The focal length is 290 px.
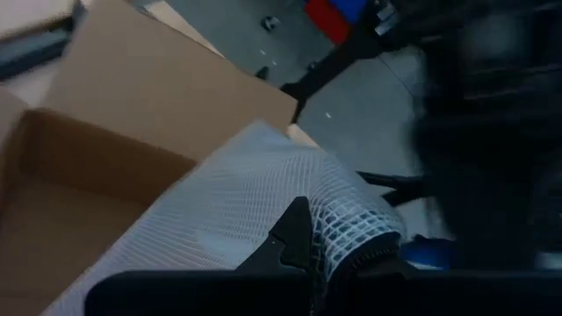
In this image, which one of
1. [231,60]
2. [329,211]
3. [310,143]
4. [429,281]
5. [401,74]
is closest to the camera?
[429,281]

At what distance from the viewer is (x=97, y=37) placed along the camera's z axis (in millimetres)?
324

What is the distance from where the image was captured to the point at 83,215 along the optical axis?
41.1cm

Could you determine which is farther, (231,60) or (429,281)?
(231,60)

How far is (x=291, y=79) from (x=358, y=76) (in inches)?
48.84

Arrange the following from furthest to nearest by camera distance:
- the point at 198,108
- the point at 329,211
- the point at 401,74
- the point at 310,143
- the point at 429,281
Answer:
1. the point at 401,74
2. the point at 310,143
3. the point at 198,108
4. the point at 329,211
5. the point at 429,281

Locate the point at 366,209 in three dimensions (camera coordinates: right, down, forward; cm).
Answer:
(2.5, 1.5, 8.5)

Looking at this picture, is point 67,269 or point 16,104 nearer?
point 16,104

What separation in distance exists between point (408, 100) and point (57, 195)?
441.8 cm

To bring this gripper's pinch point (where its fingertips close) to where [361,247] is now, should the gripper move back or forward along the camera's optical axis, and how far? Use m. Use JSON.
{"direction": "back", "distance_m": 0.043}

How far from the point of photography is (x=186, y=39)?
36.4 centimetres

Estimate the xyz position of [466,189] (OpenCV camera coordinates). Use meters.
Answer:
(0.081, 0.013, 0.125)

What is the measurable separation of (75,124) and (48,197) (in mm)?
161

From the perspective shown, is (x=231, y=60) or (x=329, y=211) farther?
(x=231, y=60)

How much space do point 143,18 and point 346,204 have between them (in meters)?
0.37

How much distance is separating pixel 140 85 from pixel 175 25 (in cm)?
47.0

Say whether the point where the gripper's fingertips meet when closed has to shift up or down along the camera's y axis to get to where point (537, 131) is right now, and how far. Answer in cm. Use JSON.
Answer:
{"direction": "up", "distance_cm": 3.0}

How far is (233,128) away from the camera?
15.54 inches

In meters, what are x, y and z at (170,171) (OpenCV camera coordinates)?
(-0.151, 0.015, 0.381)

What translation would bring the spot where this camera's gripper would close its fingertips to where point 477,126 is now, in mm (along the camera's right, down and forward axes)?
(72, -33, 10)

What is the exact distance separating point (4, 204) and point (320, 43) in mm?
3489

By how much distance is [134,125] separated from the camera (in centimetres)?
33.4

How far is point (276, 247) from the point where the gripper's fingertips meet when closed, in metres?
0.04

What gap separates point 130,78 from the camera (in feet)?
1.11

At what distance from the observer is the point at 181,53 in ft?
1.19

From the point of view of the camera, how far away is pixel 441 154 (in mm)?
129

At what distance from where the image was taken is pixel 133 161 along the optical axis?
362 millimetres
